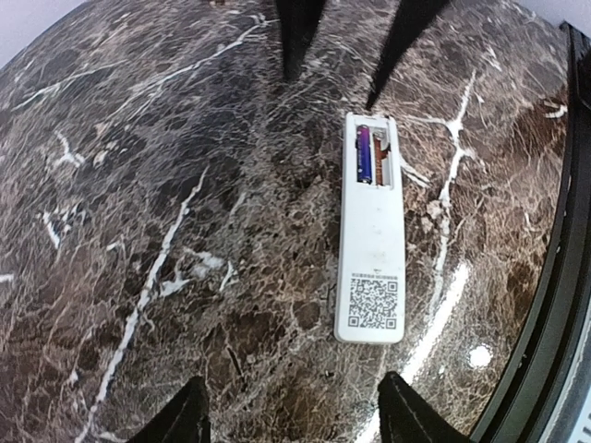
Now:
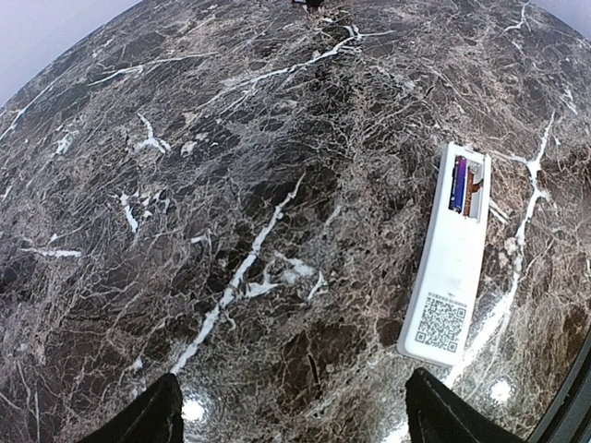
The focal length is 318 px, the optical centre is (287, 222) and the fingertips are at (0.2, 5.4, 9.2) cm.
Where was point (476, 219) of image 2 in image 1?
[389, 186]
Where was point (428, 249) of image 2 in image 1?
[344, 226]
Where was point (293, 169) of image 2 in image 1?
[197, 163]
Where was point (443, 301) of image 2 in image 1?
[370, 279]
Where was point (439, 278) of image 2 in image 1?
[360, 255]
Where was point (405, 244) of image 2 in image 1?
[315, 222]
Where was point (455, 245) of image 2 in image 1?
[372, 218]
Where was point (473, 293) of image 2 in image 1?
[402, 264]
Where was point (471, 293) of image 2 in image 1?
[400, 265]
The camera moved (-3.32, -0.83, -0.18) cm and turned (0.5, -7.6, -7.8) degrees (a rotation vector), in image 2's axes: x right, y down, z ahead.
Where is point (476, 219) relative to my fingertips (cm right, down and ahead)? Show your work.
In image 1: (389, 186)
Lens distortion: too large to triangulate
Depth by eye ≈ 17.7 cm
Right of the camera ≈ 11.9 cm
Down from the camera ≈ -0.2 cm
Offset = (right, down, depth) − fingertips = (11.9, -0.2, 17.7) − (0.2, 5.4, 9.2) = (11.7, -5.6, 8.5) cm
Would the fingertips close on that exact spot? no
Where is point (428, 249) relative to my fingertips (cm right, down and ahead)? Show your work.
In image 1: (344, 226)
Lens distortion: too large to triangulate
Depth by eye ≈ 17.2 cm
Right of the camera ≈ 8.2 cm
Down from the camera ≈ 1.6 cm
Offset = (right, down, depth) − fingertips = (8.2, 1.6, 17.2) − (0.2, 5.4, 9.2) = (8.0, -3.8, 8.0) cm
Would the fingertips close on that exact spot? no
